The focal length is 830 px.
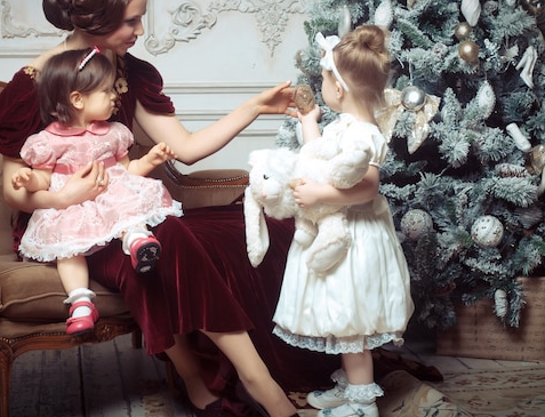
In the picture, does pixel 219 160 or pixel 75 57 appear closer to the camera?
pixel 75 57

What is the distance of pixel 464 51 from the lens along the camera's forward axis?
2.97 m

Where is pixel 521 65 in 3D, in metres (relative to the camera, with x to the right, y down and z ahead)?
(0.94, -0.54, 3.12)

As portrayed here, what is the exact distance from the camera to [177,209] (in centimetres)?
257

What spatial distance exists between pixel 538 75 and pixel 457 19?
410 mm

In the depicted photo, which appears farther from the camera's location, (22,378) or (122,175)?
(22,378)

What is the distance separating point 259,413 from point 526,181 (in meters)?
1.29

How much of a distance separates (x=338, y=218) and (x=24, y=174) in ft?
2.95

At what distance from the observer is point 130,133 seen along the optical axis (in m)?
2.67

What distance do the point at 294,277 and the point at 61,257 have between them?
670mm

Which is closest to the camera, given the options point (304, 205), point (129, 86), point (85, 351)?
point (304, 205)

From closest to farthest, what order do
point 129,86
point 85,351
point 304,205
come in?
point 304,205
point 129,86
point 85,351

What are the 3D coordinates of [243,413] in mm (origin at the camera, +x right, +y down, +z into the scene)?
(-88, 628, 2574)

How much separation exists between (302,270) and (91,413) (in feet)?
2.86

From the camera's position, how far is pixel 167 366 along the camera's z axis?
9.28 feet

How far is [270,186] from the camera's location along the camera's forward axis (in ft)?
7.62

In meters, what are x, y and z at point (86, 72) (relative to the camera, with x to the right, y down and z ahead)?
(-0.55, -0.40, 2.44)

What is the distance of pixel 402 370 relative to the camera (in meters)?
2.85

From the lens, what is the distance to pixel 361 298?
7.55ft

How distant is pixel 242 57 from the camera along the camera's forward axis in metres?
3.98

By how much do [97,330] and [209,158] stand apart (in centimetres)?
166

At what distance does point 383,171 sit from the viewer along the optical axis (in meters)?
3.13

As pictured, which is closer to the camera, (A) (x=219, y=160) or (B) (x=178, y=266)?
(B) (x=178, y=266)
